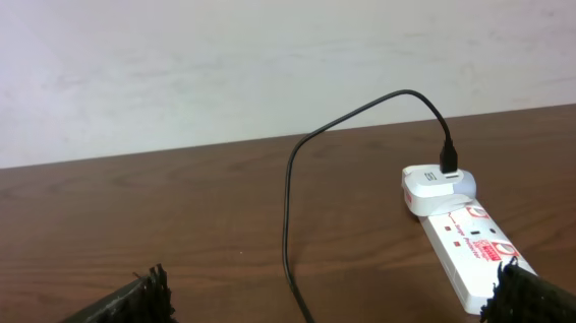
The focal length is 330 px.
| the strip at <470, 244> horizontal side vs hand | right |
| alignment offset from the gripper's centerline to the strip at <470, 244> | 133 mm to the right, 105 mm down |
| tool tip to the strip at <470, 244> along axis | 178 mm |
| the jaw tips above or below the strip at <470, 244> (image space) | below |
